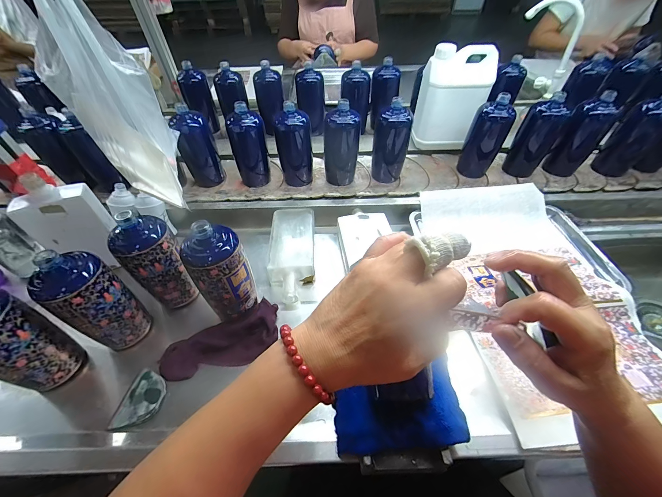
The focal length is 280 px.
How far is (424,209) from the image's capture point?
645 mm

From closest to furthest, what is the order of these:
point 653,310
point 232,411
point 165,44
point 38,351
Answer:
point 232,411, point 38,351, point 653,310, point 165,44

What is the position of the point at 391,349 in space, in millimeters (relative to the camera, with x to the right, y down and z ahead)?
(39, 65, 180)

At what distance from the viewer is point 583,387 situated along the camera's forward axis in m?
0.195

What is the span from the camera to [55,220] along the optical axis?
47.0cm

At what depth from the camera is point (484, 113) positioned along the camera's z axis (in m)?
0.634

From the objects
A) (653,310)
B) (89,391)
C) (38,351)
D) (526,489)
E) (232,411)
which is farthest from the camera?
(526,489)

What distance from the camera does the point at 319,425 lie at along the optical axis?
0.377 meters

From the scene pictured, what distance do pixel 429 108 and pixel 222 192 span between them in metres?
0.565

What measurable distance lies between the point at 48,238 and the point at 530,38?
7.212 feet

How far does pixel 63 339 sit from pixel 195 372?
0.194 m

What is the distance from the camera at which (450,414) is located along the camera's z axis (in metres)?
0.340

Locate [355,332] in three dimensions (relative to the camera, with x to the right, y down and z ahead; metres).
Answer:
(0.016, 0.055, 0.184)

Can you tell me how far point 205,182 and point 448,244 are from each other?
26.58 inches

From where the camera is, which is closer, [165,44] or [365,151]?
[365,151]

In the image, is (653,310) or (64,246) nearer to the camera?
(64,246)

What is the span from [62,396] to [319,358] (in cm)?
48.7

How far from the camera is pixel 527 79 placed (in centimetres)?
123.6

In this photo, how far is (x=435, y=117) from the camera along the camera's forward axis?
729 millimetres

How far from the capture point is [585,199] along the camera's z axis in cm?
64.3

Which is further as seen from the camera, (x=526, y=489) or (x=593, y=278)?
(x=526, y=489)

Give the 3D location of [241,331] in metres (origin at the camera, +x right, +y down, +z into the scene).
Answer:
(-0.143, 0.133, 0.450)

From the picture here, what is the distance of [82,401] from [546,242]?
918 millimetres
